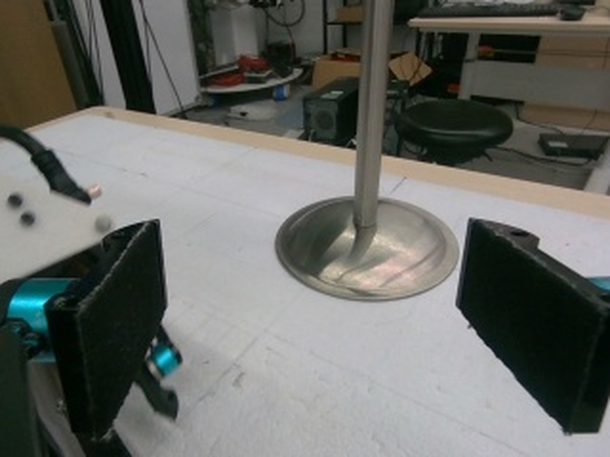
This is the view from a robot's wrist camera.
(1) Report the point-to-point distance between the point at (525, 86) and the stool near (450, 122). (Unit: m)
Solution: 0.858 metres
(2) From this vantage point, how far off is the stool near (450, 122) in m?
Solution: 1.160 metres
(3) When you look at this photo, can you tell me which of the two, the point at (161, 349) or the point at (509, 105), is positioned farther away from the camera that took it?
Solution: the point at (509, 105)
